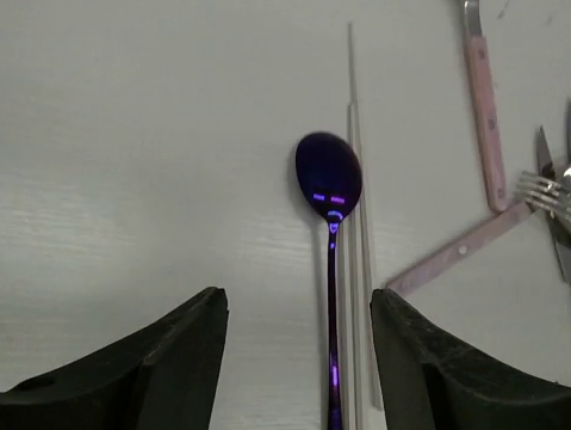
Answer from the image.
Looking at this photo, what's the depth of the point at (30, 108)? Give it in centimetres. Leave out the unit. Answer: 22.6
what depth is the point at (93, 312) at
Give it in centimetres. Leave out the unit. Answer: 22.5
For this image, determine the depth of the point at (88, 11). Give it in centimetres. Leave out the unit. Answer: 23.9
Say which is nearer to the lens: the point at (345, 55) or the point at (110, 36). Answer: point at (110, 36)
